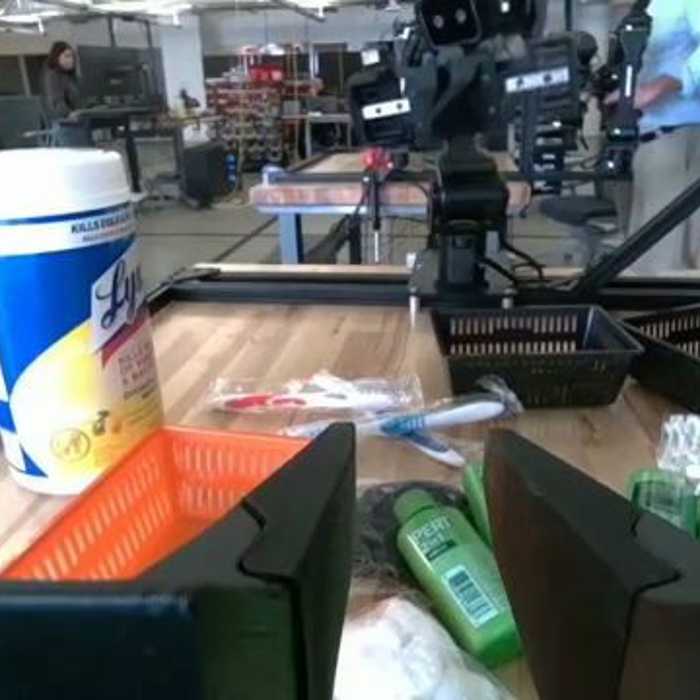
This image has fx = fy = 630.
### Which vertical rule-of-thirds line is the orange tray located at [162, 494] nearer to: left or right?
left

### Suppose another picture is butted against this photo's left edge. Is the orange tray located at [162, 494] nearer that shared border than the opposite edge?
yes

